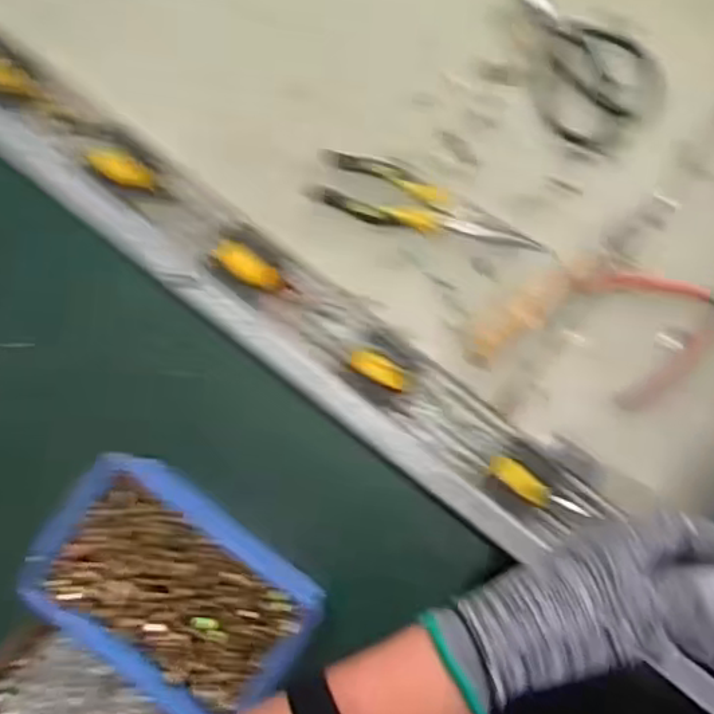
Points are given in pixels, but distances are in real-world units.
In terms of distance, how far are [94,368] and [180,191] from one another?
170mm

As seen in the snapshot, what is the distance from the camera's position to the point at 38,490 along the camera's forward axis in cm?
71.1

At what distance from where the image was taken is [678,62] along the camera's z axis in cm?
67.4

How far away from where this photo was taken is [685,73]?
2.210ft

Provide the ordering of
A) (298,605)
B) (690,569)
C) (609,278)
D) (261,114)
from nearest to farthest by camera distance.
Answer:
(690,569) → (298,605) → (609,278) → (261,114)

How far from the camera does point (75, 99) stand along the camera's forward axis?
733 mm

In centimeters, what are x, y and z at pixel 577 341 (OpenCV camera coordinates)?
(18.6, -1.3, 68.3)

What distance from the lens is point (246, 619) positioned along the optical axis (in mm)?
633

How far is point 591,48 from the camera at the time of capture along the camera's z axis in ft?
2.27

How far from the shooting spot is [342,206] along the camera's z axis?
714mm

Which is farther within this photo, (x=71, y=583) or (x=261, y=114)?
(x=261, y=114)

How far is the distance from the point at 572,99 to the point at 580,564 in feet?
1.44

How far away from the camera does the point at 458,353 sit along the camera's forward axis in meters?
0.72

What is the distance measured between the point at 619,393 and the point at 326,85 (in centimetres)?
40.6

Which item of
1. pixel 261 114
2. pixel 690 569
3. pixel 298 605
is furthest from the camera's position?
pixel 261 114

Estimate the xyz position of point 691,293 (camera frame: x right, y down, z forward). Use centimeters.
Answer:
(28.0, -5.3, 67.5)

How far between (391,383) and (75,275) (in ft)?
0.90

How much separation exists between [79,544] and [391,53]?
0.53m

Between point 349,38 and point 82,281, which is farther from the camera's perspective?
point 349,38

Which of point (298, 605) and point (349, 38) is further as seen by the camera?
point (349, 38)

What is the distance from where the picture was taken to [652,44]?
67.8 cm

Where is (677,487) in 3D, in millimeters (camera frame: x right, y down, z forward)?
(260, 106, 655)

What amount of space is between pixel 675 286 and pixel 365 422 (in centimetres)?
28.1
